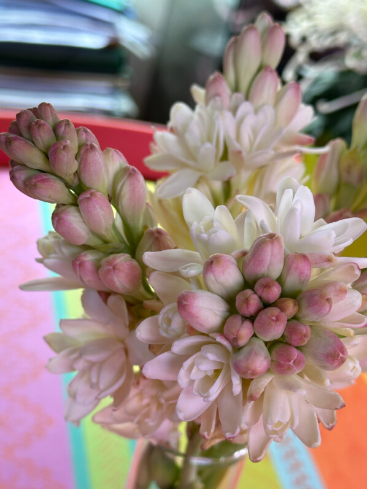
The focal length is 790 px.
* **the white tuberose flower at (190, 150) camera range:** 0.434 metres.
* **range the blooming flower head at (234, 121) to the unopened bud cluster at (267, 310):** 0.133 metres.
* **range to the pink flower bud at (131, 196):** 0.382 metres.
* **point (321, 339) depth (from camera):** 0.340 metres.
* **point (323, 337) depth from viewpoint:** 0.340 metres.
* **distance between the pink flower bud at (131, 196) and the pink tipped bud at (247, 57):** 0.122 metres.
